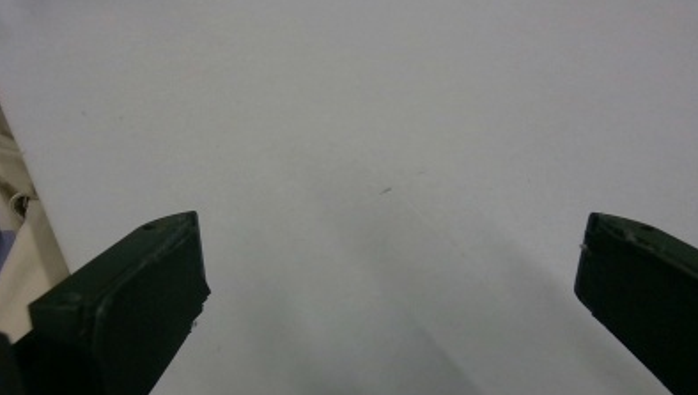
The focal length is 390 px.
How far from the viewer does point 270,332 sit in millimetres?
136

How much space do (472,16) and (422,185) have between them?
14.2 cm

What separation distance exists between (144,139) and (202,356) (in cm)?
11.2

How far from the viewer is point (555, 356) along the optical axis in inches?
5.13

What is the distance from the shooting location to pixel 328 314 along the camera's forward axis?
0.14m

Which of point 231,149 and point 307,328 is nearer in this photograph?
point 307,328

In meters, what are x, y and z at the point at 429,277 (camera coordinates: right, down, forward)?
(0.031, 0.031, 0.147)

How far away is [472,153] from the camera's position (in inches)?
7.18

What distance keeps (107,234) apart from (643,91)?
276 mm

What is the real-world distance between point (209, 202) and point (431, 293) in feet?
0.33

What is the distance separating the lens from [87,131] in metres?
0.19

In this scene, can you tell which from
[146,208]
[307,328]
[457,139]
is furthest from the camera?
[457,139]

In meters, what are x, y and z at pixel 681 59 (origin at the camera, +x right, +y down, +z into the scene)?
(0.198, -0.082, 0.224)

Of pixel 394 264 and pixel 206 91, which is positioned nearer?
pixel 394 264

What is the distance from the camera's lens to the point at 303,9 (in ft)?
0.84

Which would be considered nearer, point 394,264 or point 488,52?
point 394,264

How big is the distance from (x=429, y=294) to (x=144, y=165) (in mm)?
139

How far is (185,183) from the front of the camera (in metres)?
0.17

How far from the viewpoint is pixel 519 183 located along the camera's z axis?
0.17 metres

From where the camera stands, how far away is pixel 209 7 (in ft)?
0.84

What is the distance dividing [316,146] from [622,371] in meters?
0.15

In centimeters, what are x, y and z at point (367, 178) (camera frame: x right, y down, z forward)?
(0.9, -0.9, 17.4)

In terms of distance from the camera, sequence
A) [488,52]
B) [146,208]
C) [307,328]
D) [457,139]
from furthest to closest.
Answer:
1. [488,52]
2. [457,139]
3. [146,208]
4. [307,328]
